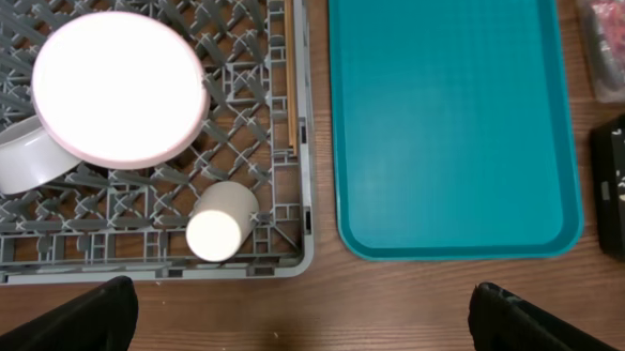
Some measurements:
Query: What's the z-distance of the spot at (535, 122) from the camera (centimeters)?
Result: 46.3
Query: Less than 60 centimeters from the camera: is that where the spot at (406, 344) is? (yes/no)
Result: Yes.
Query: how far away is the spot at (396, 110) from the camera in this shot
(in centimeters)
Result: 46.9
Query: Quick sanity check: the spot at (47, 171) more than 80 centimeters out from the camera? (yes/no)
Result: No.
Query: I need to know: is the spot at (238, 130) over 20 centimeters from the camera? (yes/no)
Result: Yes.
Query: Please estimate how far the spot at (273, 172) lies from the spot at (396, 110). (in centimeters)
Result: 18.4
